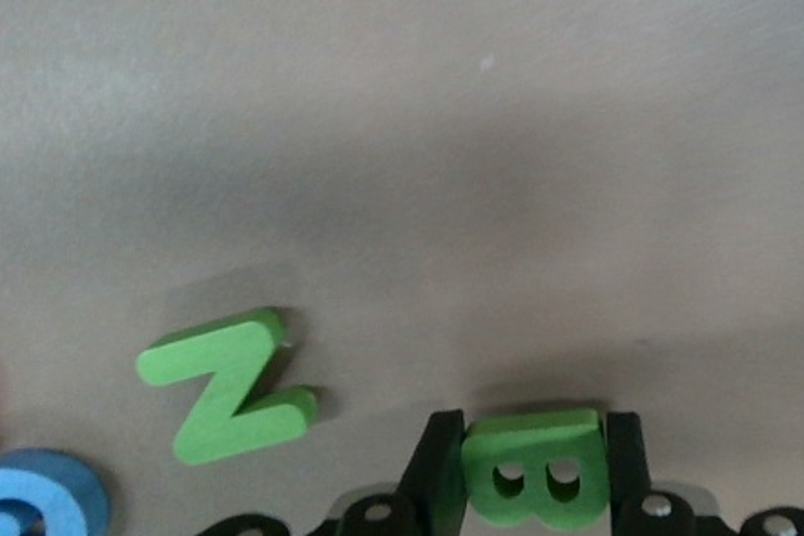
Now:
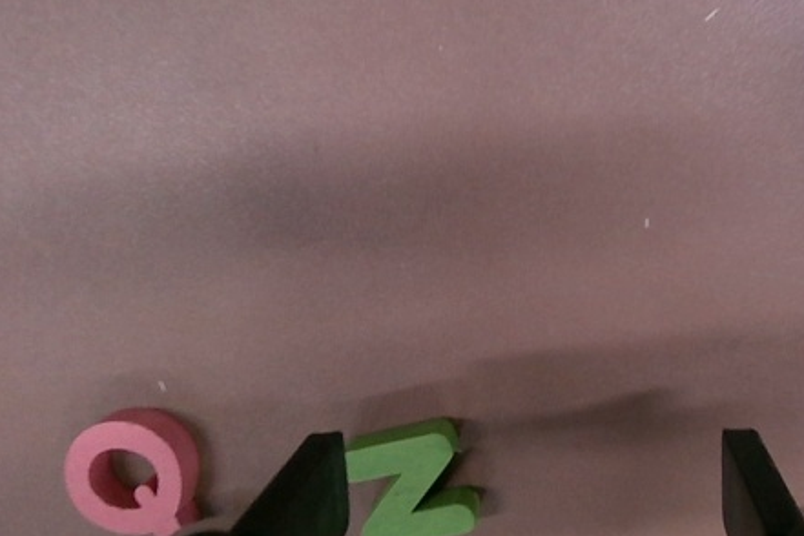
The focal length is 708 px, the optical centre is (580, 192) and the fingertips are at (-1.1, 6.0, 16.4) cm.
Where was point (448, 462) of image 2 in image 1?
[271, 357]
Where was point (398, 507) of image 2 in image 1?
[214, 412]
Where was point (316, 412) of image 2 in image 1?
[117, 309]
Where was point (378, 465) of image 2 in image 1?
[188, 364]
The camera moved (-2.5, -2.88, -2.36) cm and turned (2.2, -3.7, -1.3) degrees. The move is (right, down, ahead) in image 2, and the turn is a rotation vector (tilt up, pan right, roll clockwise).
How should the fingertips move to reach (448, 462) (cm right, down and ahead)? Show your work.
Same point in image 1: (271, 357)
Lens distortion: small
Without the rotation = (271, 357) rotated by (-2.2, 3.7, 1.3) degrees = (318, 375)
Shift in x = 318 - 448 = -130 px
Pixels from centre = 318 - 580 = -262 px
Depth = (focal length × move right - pixels from centre × move ahead) / shift = (708 × (-2.5) - (-262) × (-2.36)) / (-130) = (-1770 - 618.32) / (-130) = -2388.32 / (-130) = 18.4 cm
Right of the camera = (x - centre x) × depth / focal length = (448 - 580) × 18.4 / 708 = -3.4 cm
Down from the camera = (y - centre y) × depth / focal length = (462 - 192) × 18.4 / 708 = 7.0 cm
From the fingertips = (right, down, depth) - fingertips = (-3.4, 7.0, 18.4) - (-1.1, 6.0, 16.4) = (-2.3, 1.0, 2.0) cm
If I closed now, would that point be between the fingertips? no
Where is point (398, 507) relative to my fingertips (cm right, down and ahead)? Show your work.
Same point in image 1: (214, 412)
Lens distortion: small
Without the rotation = (214, 412) rotated by (-2.2, 3.7, 1.3) degrees = (261, 427)
Shift in x = 261 - 398 = -137 px
Pixels from centre = 261 - 580 = -319 px
Depth = (focal length × move right - pixels from centre × move ahead) / shift = (708 × (-2.5) - (-319) × (-2.36)) / (-137) = (-1770 - 752.84) / (-137) = -2522.84 / (-137) = 18.4 cm
Right of the camera = (x - centre x) × depth / focal length = (398 - 580) × 18.4 / 708 = -4.7 cm
Down from the camera = (y - centre y) × depth / focal length = (507 - 192) × 18.4 / 708 = 8.2 cm
From the fingertips = (right, down, depth) - fingertips = (-4.7, 8.2, 18.4) - (-1.1, 6.0, 16.4) = (-3.6, 2.2, 2.0) cm
If I closed now, would that point be between the fingertips? no
